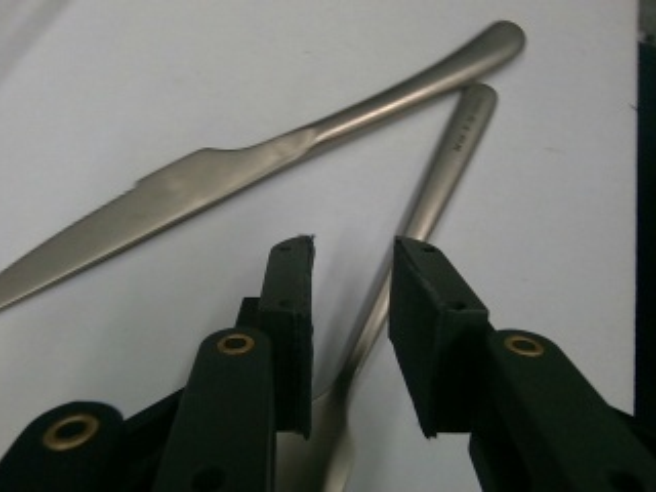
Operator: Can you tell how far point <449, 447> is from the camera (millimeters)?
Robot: 118
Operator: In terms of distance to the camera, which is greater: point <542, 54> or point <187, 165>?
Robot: point <542, 54>
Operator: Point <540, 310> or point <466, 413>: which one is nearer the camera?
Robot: point <466, 413>
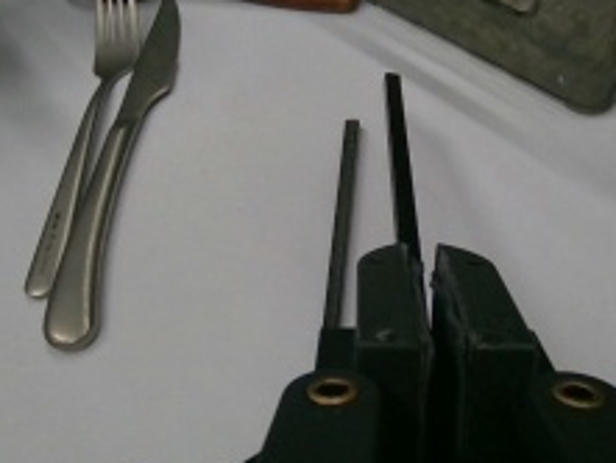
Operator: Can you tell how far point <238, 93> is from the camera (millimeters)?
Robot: 287
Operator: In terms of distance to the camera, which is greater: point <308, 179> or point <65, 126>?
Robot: point <65, 126>
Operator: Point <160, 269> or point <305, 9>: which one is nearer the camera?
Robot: point <160, 269>
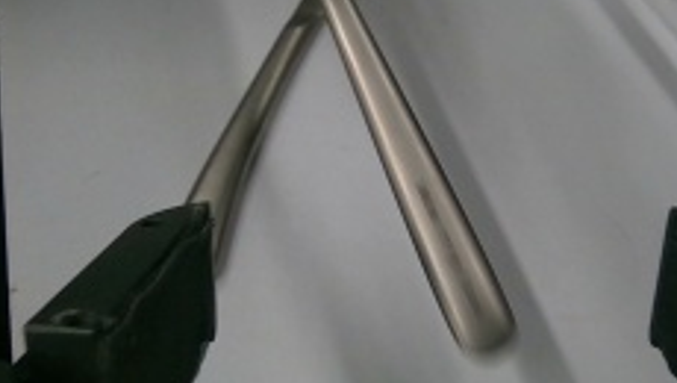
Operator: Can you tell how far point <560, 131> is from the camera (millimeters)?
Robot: 214
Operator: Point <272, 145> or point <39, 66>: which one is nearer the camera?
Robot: point <272, 145>
